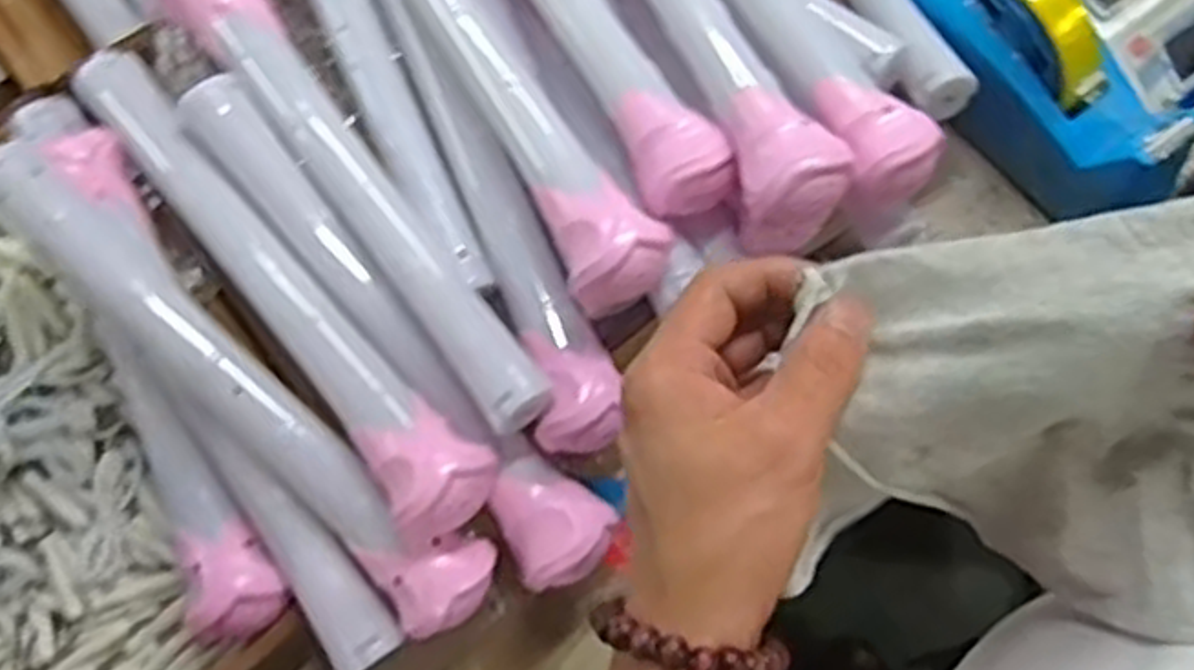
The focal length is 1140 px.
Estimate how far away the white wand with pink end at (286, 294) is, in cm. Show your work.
Edges: (115, 53), (471, 520)
Real size ≈ 29.3 cm
Size in pixels = √((471 − 115)² + (520 − 53)²) = 587 px
Distance from the camera = focal length × real size ÷ size in pixels = 1140 × 29.3 ÷ 587 = 56.9 cm
